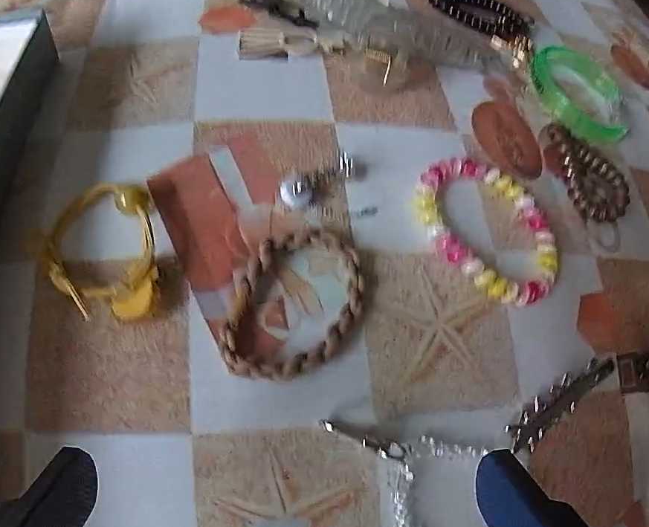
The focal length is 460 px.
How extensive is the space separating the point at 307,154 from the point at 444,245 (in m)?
0.070

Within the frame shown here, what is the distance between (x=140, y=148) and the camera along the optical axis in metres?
0.184

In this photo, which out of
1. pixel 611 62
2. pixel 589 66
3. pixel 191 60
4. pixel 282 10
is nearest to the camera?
pixel 191 60

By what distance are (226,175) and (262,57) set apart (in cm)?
7.8

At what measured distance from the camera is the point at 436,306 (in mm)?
176

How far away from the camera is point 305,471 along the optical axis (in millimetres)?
143

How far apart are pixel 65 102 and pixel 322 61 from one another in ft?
0.429

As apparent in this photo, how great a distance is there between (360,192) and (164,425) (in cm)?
12.0

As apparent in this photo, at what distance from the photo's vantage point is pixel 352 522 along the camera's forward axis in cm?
13.8

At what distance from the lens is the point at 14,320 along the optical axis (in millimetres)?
144

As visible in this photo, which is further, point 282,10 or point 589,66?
point 589,66

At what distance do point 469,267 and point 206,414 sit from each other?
11.3 centimetres

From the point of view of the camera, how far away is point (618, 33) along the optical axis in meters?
0.315

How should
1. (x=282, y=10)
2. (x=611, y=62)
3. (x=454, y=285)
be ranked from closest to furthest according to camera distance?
(x=454, y=285) < (x=282, y=10) < (x=611, y=62)

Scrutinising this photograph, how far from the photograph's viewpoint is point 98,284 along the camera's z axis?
156mm

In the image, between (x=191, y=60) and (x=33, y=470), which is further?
(x=191, y=60)

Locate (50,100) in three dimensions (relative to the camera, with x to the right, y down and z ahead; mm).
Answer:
(-132, -86, 189)

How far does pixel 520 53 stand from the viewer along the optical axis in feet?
0.856

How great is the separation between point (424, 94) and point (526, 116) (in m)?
0.064

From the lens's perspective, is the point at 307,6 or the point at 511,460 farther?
the point at 307,6

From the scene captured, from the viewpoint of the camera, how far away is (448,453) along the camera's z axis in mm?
153

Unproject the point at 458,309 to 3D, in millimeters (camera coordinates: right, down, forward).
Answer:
(54, 17, 178)

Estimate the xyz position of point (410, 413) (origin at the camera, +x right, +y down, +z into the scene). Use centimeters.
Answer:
(3.2, 5.3, 15.7)
